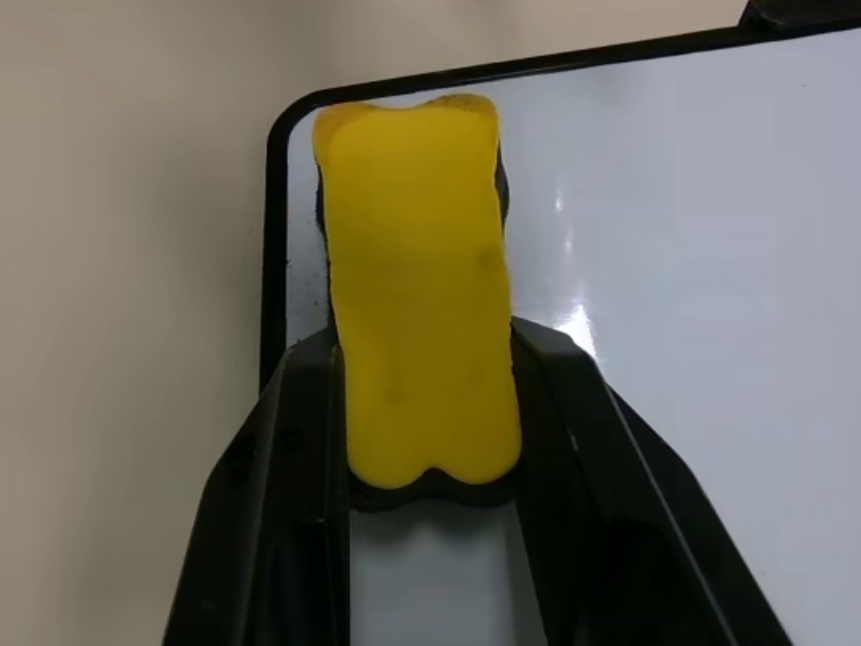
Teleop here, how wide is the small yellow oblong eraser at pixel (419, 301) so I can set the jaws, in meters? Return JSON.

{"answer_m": 0.026}

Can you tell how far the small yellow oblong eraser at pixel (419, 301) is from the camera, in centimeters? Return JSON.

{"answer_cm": 9.2}

